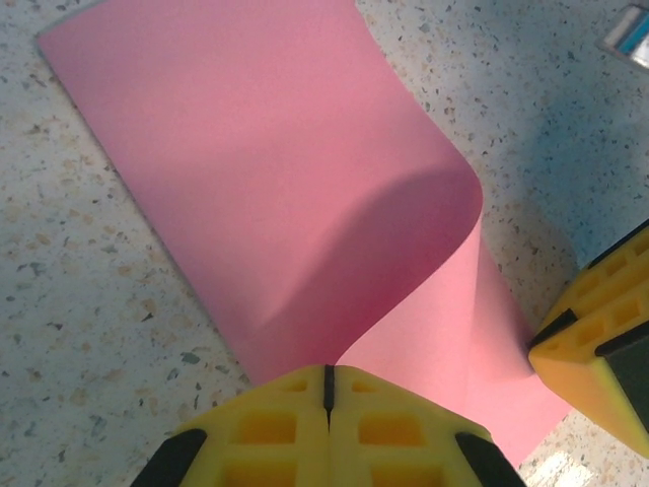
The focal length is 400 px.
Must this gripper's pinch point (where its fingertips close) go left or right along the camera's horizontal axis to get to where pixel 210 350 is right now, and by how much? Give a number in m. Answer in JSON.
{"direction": "left", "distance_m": 0.033}

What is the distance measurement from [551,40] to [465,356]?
13.6 centimetres

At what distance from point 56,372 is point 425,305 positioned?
4.08 inches

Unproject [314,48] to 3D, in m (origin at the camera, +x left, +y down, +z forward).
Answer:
(0.003, -0.064, 0.129)

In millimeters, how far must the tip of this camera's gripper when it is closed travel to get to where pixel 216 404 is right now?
37

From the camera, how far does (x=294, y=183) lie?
0.404 ft

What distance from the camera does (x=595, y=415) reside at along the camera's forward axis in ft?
0.396

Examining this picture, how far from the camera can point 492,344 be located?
0.140m

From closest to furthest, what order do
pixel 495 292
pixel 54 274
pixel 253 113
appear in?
pixel 54 274 < pixel 253 113 < pixel 495 292

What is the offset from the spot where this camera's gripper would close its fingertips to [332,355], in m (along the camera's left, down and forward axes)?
(-0.001, 0.001, 0.029)

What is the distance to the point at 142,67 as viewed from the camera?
0.111m

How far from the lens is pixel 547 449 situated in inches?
5.72

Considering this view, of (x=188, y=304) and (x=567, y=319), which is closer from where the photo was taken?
(x=188, y=304)

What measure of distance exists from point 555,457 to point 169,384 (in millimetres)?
141

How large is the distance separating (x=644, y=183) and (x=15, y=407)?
24.2cm

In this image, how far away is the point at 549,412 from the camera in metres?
0.146

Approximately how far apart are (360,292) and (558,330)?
0.231 ft

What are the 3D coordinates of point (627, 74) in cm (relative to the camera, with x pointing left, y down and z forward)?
(-13.7, -7.6, 17.7)

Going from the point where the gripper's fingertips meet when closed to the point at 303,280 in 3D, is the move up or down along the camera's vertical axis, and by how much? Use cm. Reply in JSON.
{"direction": "up", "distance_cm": 2.3}

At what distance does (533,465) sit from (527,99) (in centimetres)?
13.9

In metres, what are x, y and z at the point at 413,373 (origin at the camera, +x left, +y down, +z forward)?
(-0.028, 0.041, 0.125)

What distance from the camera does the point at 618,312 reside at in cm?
11.2

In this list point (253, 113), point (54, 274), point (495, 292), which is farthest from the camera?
point (495, 292)

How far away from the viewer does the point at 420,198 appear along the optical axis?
0.137 m

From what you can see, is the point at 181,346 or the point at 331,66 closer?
the point at 181,346

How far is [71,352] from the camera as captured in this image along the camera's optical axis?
10.0cm
